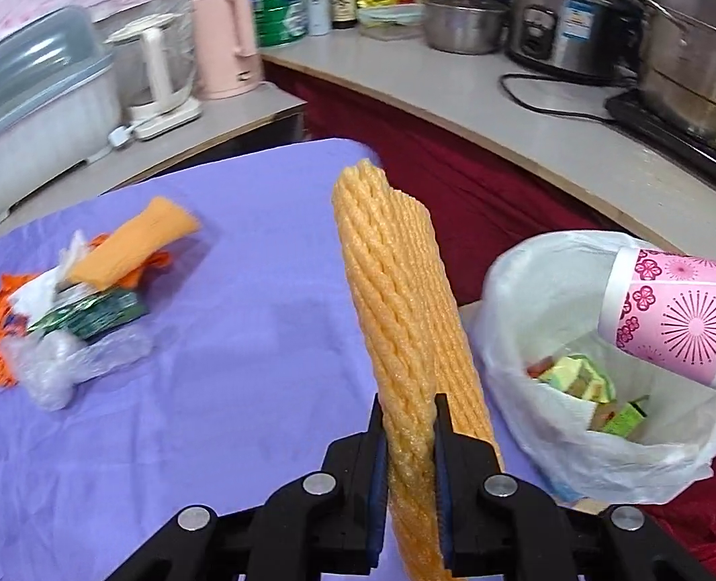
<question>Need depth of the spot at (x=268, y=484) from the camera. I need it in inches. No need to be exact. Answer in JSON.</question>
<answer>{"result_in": 10}</answer>
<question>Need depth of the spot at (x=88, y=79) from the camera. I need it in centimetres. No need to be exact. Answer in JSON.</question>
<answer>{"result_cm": 54}</answer>
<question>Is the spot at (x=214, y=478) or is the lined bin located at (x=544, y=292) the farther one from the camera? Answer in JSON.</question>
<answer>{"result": "lined bin located at (x=544, y=292)"}</answer>
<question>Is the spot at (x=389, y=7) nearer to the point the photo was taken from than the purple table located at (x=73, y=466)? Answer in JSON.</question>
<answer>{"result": false}</answer>
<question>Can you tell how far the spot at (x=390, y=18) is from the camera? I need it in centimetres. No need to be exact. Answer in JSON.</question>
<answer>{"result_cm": 78}</answer>
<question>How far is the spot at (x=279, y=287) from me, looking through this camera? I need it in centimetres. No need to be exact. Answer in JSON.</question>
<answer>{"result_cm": 37}</answer>
